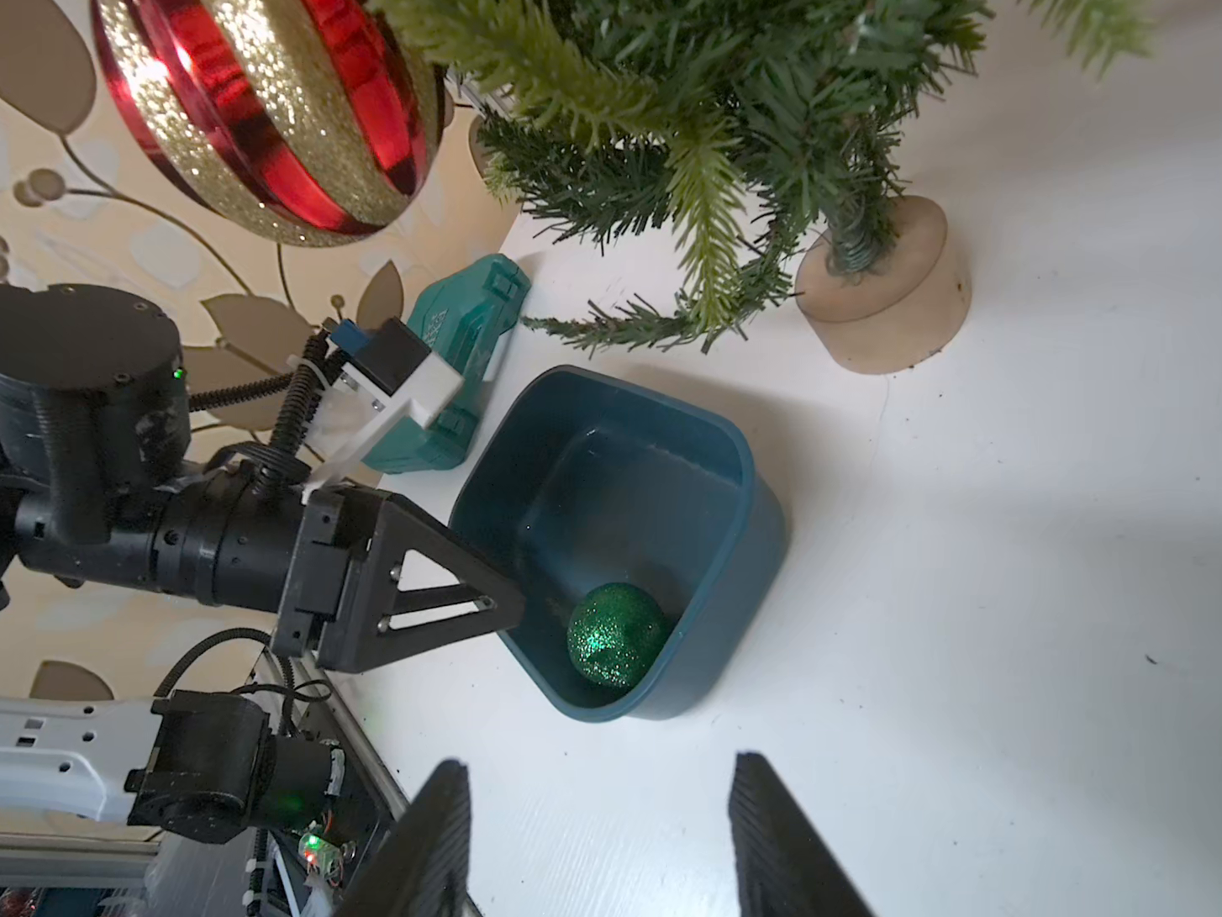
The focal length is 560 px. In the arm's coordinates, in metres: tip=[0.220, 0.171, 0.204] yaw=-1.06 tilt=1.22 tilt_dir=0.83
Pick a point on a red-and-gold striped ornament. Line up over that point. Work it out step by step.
Red-and-gold striped ornament: pixel (274, 100)
Going straight down, the gripper lands at: (924, 870)
Gap right in the picture ≈ -0.019 m
Gap up in the picture ≈ 0.120 m
Picture right, in the arm's axes = (cos(yaw), sin(yaw)) = (cos(-1.06), sin(-1.06)) = (0.489, -0.872)
Picture up, in the arm's axes = (-sin(yaw), cos(yaw)) = (0.872, 0.489)
Move = gap right × picture right + gap up × picture up = -0.019 × (0.489, -0.872) + 0.120 × (0.872, 0.489) = (0.095, 0.075) m
Target = tip + move = (0.220, 0.171) + (0.095, 0.075) = (0.315, 0.246) m
Length of the move = √(0.095² + 0.075²) = 0.121 m
Already lined up (within 0.02 m)? 0.121 ≥ 0.02, so no
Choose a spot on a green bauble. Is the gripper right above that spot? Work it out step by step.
Green bauble: pixel (615, 625)
Going straight down, the gripper lands at: (924, 870)
Gap right in the picture ≈ -0.110 m
Gap up in the picture ≈ 0.106 m
Picture right, in the arm's axes = (cos(yaw), sin(yaw)) = (cos(-1.06), sin(-1.06)) = (0.489, -0.872)
Picture up, in the arm's axes = (-sin(yaw), cos(yaw)) = (0.872, 0.489)
Move = gap right × picture right + gap up × picture up = -0.110 × (0.489, -0.872) + 0.106 × (0.872, 0.489) = (0.039, 0.148) m
Target = tip + move = (0.220, 0.171) + (0.039, 0.148) = (0.259, 0.319) m
Length of the move = √(0.039² + 0.148²) = 0.153 m
Lined up (within 0.02 m)? 0.153 ≥ 0.02, so no
